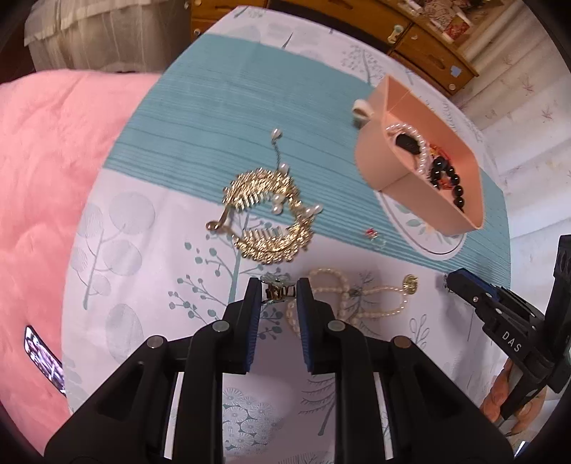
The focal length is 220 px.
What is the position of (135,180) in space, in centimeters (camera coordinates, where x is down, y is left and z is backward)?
(-3.6, 11.8, -14.8)

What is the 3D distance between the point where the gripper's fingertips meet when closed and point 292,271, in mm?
31

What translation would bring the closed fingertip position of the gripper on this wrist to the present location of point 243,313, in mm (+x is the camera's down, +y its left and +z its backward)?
(2, 15, 46)

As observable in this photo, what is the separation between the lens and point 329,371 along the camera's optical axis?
6.5 cm

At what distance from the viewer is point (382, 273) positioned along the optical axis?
17.7cm

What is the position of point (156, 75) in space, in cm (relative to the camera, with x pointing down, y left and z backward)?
(-30.5, 25.4, -32.1)

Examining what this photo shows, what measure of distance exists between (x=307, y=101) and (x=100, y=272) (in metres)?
0.250

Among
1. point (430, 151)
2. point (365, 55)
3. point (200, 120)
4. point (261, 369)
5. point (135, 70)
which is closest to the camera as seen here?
point (261, 369)

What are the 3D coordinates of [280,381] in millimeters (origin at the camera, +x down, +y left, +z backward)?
(120, -1, -137)

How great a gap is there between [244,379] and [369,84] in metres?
0.364

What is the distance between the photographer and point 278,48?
22.3cm

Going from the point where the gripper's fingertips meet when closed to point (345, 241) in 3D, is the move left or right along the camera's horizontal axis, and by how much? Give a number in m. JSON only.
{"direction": "right", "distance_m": 0.054}

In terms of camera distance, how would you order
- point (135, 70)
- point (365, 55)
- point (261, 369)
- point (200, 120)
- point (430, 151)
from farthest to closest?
point (135, 70), point (365, 55), point (430, 151), point (200, 120), point (261, 369)

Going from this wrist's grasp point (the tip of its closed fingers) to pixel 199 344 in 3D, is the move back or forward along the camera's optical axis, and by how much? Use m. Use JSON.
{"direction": "back", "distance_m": 0.068}

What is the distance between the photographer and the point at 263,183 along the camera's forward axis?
16.8cm

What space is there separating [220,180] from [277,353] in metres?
0.138

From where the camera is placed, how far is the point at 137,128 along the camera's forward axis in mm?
157

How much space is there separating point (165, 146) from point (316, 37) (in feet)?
0.970

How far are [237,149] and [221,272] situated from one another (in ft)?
0.326

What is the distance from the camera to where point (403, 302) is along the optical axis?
175mm

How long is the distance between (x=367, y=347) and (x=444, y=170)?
0.252 metres

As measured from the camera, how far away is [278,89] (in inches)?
7.91

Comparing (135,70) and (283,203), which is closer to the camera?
(283,203)

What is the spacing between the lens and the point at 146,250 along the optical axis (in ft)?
0.454

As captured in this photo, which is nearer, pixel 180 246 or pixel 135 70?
pixel 180 246

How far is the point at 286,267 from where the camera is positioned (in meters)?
0.159

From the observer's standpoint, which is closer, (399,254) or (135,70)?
(399,254)
